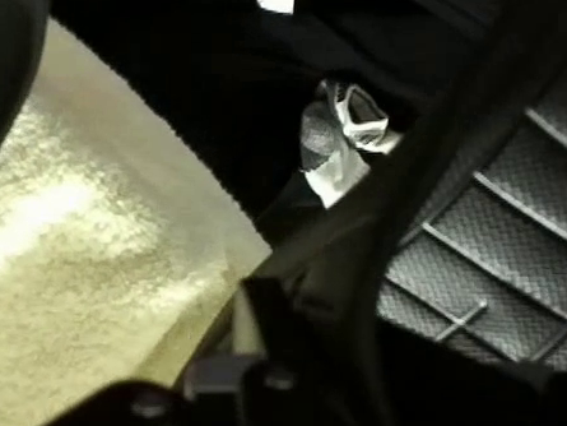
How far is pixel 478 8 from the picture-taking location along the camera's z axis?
2.823 ft

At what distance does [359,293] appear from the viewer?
0.146 metres

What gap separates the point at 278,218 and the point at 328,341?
789mm

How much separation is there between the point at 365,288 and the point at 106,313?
169 millimetres

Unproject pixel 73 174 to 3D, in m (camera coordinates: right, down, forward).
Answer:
(-0.061, -0.011, 0.267)

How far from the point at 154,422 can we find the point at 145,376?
8.22 inches

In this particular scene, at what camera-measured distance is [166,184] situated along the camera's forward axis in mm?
323

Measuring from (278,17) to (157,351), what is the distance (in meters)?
0.577

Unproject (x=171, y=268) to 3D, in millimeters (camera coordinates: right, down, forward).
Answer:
(-37, 18, 307)

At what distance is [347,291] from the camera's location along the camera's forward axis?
14.8 cm

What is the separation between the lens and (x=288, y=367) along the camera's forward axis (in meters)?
0.132

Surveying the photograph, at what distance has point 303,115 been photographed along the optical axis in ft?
2.911

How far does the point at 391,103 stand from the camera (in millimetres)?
908

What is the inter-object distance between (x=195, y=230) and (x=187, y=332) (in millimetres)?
36

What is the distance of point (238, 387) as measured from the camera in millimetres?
127

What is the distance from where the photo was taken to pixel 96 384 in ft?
1.021

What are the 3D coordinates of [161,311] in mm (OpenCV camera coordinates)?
(-41, 33, 312)
